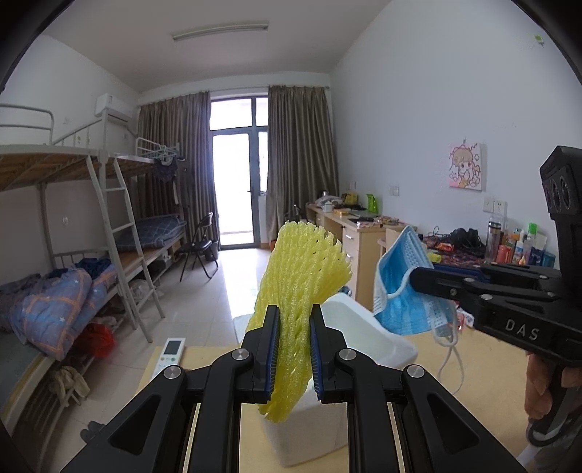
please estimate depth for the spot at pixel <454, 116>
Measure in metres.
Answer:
It's about 0.99 m away.
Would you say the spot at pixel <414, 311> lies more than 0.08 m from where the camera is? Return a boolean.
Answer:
true
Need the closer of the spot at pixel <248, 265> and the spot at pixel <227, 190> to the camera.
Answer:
The spot at pixel <248, 265> is closer to the camera.
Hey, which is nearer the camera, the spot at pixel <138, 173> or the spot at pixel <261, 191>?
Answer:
The nearer one is the spot at pixel <138, 173>.
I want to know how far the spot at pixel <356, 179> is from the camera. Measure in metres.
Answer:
Approximately 2.76 m.
